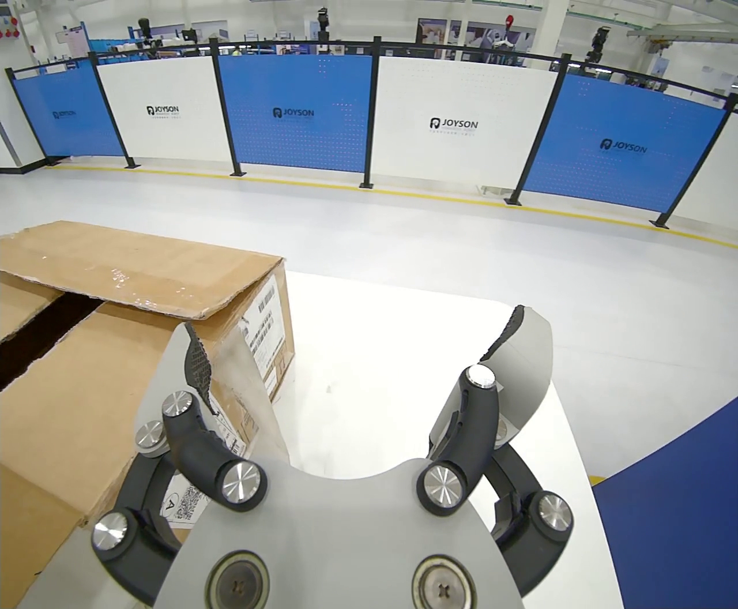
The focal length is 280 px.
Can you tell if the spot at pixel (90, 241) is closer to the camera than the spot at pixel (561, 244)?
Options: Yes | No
Yes
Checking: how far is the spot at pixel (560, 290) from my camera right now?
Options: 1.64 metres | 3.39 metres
1.64 metres
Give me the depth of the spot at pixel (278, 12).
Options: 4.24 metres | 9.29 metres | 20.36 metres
4.24 metres
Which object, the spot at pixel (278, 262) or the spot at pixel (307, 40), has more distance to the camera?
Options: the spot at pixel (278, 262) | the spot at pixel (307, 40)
the spot at pixel (307, 40)
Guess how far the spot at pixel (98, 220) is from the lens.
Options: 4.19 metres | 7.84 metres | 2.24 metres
2.24 metres
